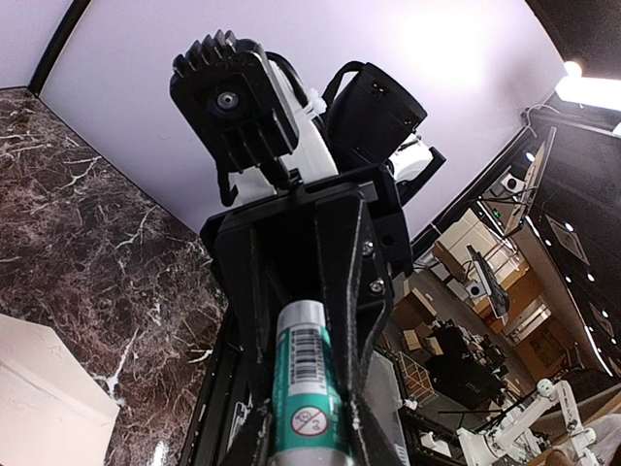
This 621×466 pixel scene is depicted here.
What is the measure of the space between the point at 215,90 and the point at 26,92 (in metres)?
0.808

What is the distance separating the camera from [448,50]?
0.600 m

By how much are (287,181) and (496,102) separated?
2.301ft

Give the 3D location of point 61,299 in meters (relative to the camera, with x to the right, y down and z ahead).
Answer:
(-0.311, 0.084, 0.348)

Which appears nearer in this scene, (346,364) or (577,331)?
(346,364)

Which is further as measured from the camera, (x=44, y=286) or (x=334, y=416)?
(x=44, y=286)

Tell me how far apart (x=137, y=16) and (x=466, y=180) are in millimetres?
856

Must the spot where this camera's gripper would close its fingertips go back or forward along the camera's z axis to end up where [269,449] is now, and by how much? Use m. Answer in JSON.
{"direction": "back", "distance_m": 0.019}

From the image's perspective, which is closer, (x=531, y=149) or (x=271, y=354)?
(x=271, y=354)

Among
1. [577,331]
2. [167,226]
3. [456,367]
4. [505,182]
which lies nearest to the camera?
[167,226]

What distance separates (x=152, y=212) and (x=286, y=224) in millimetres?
576

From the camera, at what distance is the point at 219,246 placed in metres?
0.147

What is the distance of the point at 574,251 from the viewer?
389.9cm

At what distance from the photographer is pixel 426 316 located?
11.497 ft

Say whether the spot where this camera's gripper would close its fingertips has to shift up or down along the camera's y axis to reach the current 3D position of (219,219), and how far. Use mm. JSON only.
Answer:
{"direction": "up", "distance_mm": 61}

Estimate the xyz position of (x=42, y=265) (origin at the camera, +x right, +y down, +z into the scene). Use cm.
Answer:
(-35.2, 4.2, 35.4)

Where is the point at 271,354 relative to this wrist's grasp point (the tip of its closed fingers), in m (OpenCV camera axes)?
(-0.013, -0.013, 0.017)

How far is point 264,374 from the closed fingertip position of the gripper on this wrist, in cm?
1.9

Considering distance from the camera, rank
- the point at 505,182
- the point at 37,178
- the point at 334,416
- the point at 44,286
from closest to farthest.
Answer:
the point at 334,416 < the point at 44,286 < the point at 37,178 < the point at 505,182

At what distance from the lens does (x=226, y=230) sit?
0.499 feet

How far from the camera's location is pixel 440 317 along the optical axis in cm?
363.4

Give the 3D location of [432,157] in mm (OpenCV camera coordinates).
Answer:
(190, -112, 454)

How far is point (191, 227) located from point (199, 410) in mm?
470

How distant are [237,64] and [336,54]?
23.97 inches

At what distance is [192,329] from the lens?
496 millimetres

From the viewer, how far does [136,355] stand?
38.1 centimetres

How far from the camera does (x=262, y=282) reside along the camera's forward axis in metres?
0.132
